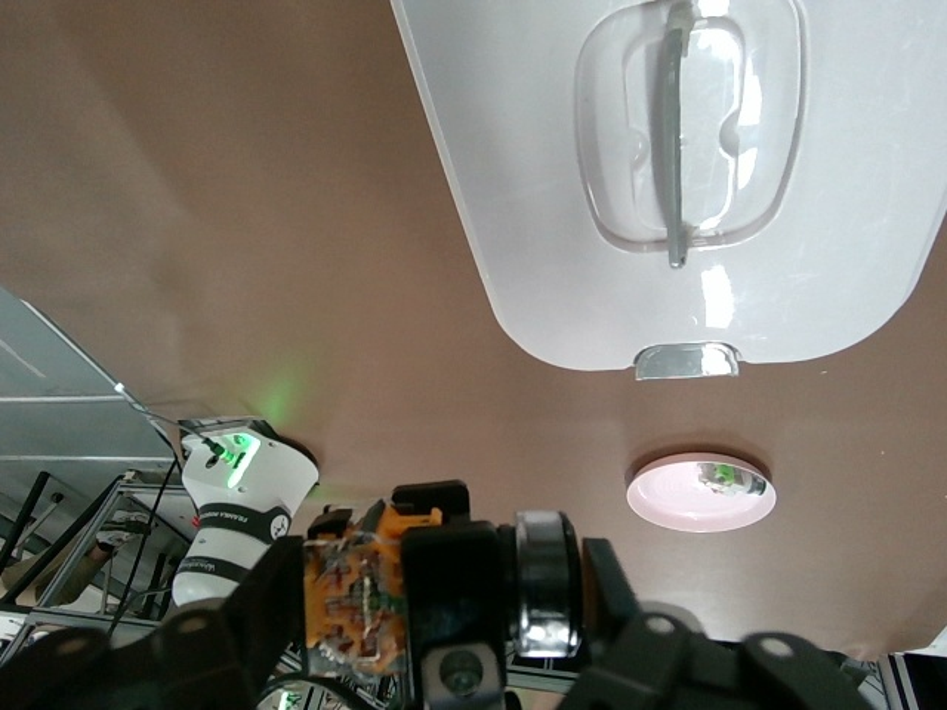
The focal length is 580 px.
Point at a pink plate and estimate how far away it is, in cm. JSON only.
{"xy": [688, 491], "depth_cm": 74.5}
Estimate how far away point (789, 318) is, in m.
0.33
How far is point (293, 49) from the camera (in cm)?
41.7
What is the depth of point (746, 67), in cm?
24.0
